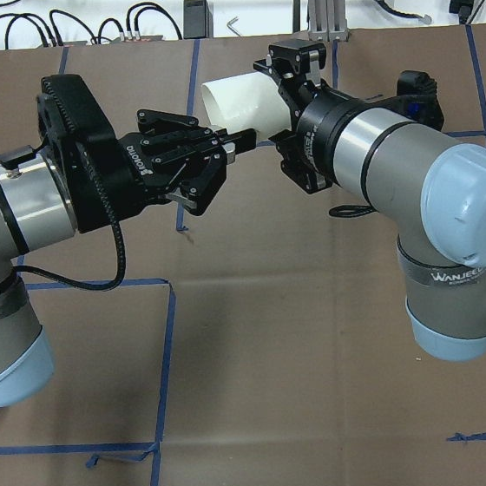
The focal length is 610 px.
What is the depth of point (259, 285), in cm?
88.1
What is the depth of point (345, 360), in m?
0.831
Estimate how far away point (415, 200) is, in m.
0.420
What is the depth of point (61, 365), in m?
0.852
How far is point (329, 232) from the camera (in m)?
0.909
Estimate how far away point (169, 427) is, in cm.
80.5
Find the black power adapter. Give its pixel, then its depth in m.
(198, 18), 1.198 m
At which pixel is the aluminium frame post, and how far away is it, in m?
(327, 23), 1.036 m
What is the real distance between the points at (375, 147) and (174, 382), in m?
0.509
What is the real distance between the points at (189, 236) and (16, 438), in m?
0.365
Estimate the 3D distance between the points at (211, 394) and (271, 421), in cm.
9.2
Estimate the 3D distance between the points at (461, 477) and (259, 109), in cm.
50.7
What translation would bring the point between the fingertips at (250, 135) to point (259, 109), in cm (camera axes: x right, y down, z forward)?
1.1, -2.3, -1.0
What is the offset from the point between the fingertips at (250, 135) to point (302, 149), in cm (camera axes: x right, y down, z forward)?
5.4, 2.8, -6.6
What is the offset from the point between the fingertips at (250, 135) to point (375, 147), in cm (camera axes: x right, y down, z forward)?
11.1, 4.3, -14.1
